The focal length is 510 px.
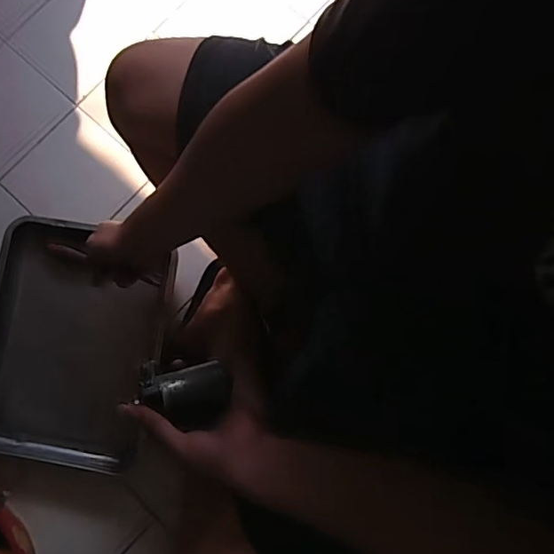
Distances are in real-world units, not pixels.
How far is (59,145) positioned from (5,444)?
524 millimetres

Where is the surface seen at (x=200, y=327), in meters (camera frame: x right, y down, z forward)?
(-0.111, 0.069, 0.690)

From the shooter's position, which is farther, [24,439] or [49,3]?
[49,3]

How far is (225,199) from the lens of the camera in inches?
19.00

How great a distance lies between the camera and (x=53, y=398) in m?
0.75

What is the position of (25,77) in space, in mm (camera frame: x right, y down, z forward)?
(-465, -367, 880)

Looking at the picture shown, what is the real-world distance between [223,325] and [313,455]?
0.24 metres

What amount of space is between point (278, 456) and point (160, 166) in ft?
1.19

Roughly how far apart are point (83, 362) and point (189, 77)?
465 mm

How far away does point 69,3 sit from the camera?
92.6 cm

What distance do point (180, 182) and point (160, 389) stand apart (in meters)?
0.20

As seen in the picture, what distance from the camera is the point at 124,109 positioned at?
604mm

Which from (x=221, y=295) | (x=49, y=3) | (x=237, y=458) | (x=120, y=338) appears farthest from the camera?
(x=49, y=3)

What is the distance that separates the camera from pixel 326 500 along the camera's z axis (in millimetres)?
421

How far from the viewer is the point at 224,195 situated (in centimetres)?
47.8

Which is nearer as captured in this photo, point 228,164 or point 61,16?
point 228,164

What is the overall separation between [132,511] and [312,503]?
475 mm

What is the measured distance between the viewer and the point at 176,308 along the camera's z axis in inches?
32.72

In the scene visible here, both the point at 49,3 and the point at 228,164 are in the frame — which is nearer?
the point at 228,164

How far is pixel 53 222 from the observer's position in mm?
788

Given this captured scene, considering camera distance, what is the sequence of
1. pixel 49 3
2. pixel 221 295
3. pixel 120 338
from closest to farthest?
pixel 221 295 < pixel 120 338 < pixel 49 3

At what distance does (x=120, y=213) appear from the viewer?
84.5 centimetres

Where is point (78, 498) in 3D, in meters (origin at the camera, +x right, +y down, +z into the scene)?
(-0.318, 0.354, 0.744)
